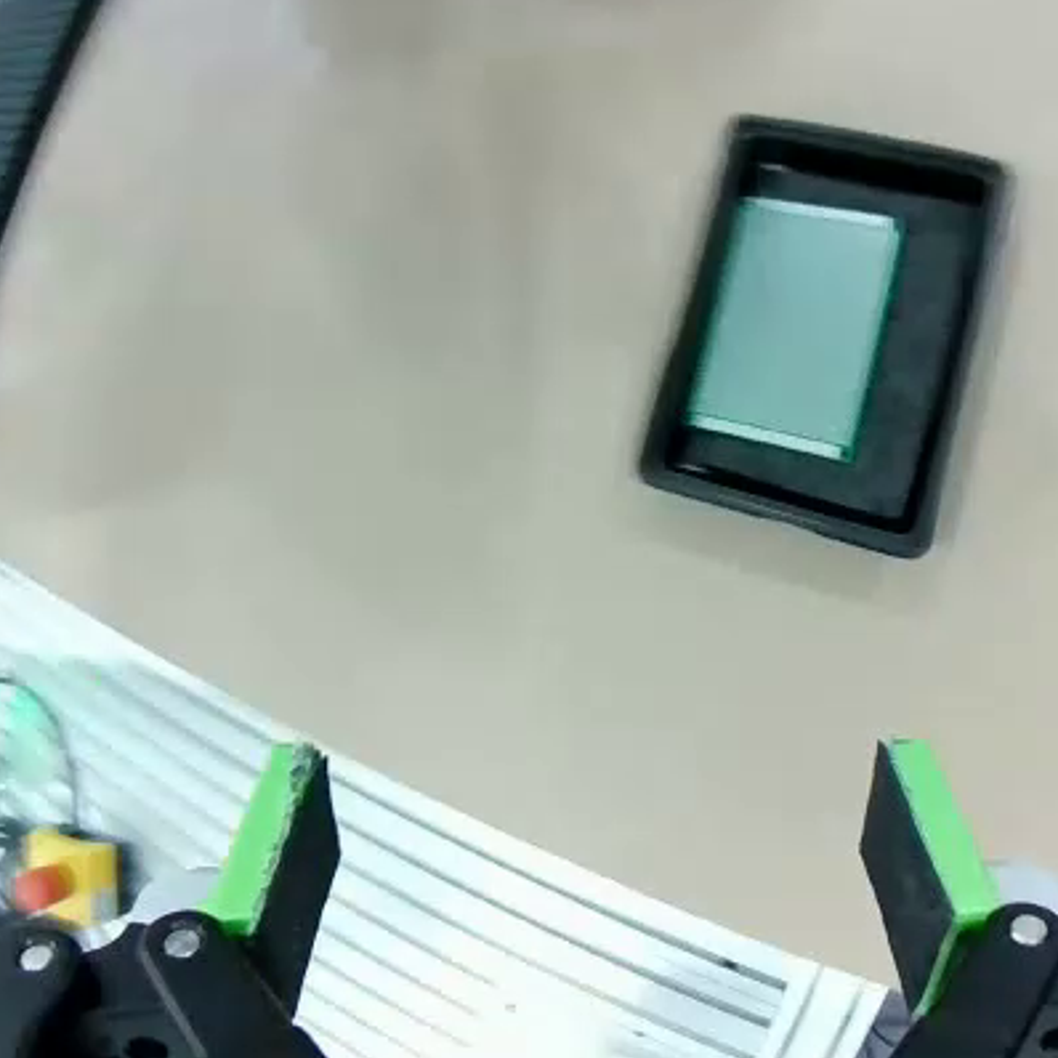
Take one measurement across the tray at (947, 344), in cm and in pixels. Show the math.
Physical size: about 13.2 cm
Opposite edges: (691, 289), (963, 364)
Size in the image = sqrt((963 - 691)^2 + (364 - 289)^2) = 282 px
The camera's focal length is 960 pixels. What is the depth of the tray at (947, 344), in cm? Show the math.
Distance = focal length * physical size / size in the image = 960 * 13.2 / 282 = 44.9 cm
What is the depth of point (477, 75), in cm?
53.2
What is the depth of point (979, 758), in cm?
39.8
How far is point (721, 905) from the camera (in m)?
0.433
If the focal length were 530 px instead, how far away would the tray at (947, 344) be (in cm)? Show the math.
Distance = focal length * physical size / size in the image = 530 * 13.2 / 282 = 24.8 cm
